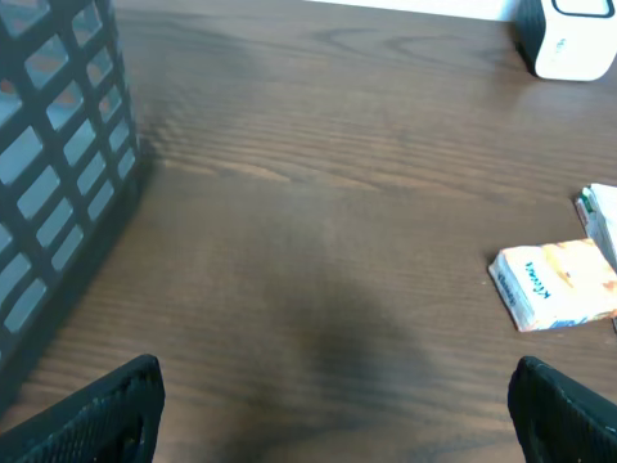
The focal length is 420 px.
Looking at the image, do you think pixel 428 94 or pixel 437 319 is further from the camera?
pixel 428 94

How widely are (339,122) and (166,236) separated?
191 millimetres

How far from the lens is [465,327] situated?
0.266 m

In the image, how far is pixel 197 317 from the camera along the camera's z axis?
0.869ft

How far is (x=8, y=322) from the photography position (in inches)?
7.83

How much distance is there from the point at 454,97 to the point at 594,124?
146mm

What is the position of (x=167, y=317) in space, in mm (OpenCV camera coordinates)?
(-87, 53, 264)

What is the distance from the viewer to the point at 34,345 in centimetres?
23.2

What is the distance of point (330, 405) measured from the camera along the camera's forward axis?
234mm

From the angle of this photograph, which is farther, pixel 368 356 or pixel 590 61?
pixel 590 61

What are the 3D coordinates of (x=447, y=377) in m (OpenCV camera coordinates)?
(0.084, 0.088, 0.246)

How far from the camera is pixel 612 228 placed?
0.291m

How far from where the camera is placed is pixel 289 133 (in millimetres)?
381

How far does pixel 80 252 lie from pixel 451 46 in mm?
458

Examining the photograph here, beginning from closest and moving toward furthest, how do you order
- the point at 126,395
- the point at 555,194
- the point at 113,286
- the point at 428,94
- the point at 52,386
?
the point at 126,395, the point at 52,386, the point at 113,286, the point at 555,194, the point at 428,94

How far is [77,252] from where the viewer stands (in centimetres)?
24.3

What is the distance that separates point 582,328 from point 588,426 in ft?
0.813

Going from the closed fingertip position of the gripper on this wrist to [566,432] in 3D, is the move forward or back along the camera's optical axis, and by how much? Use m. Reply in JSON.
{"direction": "back", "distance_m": 0.024}

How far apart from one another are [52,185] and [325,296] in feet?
0.542

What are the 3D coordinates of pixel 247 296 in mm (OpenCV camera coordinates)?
(-39, 42, 275)

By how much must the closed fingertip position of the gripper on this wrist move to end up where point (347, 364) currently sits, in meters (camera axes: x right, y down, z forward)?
(0.019, 0.046, 0.154)

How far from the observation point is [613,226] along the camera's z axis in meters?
0.292

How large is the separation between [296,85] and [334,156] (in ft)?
0.367

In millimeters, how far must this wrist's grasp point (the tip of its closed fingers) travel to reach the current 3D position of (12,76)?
170

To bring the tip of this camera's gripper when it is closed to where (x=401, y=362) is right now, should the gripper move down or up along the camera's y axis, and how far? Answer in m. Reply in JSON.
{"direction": "down", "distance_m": 0.045}

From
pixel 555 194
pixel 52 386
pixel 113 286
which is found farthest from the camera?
pixel 555 194

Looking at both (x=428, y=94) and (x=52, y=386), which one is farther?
(x=428, y=94)
